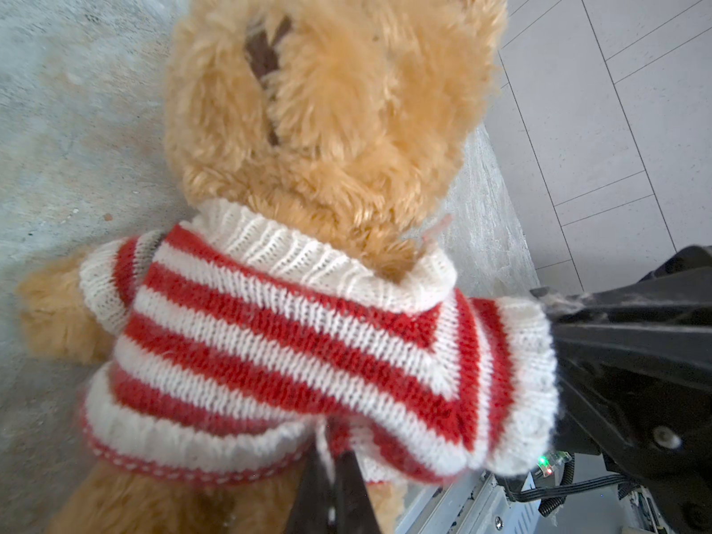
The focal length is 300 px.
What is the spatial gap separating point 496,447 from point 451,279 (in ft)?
0.167

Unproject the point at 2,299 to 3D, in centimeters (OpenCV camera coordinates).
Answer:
(-13.9, 1.1, 10.5)

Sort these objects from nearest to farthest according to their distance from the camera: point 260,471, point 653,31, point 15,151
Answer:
point 260,471
point 15,151
point 653,31

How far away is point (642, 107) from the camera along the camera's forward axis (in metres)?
0.509

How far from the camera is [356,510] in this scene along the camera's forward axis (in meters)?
0.062

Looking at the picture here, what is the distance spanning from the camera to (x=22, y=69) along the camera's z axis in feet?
0.428

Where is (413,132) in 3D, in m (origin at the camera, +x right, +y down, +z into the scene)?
(0.018, -0.041, 0.103)

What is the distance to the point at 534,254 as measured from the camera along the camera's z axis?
0.621 m

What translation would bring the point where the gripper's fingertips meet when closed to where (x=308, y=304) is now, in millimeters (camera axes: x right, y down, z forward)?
(-7, -44, 5)

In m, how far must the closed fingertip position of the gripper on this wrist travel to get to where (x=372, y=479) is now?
0.020

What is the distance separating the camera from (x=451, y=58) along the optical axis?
105mm

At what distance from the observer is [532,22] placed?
1.893 feet

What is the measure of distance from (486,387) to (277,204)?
8.8 cm

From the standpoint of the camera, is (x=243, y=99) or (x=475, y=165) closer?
(x=243, y=99)

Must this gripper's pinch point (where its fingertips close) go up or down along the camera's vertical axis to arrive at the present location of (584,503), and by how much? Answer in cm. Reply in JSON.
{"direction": "down", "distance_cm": 24.8}

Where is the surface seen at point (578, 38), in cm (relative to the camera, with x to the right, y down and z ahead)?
(36.0, -34.8, 54.3)

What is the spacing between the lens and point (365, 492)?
6.7 cm

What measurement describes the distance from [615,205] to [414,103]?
60.1cm

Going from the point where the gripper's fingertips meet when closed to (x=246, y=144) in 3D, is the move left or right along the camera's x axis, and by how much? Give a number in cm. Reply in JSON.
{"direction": "left", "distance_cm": 2.7}

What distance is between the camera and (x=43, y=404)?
0.104 m

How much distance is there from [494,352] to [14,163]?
206mm

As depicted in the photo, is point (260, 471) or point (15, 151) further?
point (15, 151)

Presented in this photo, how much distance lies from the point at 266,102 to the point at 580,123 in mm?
641

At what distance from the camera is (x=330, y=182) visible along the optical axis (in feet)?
0.331

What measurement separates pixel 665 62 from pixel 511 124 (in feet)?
0.643

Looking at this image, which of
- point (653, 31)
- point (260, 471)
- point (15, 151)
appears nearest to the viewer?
point (260, 471)
